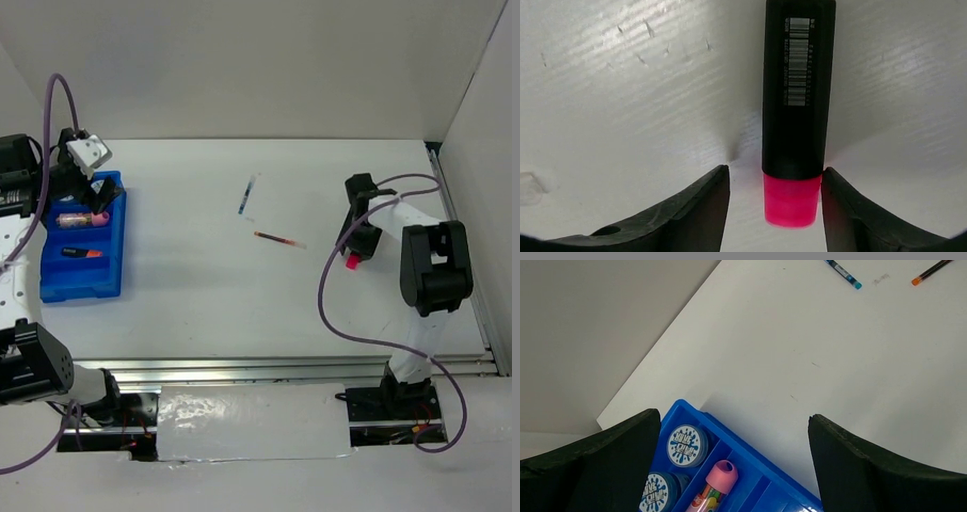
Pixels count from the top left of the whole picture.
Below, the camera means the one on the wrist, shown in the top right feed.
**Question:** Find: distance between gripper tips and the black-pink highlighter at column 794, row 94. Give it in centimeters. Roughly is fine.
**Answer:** 4

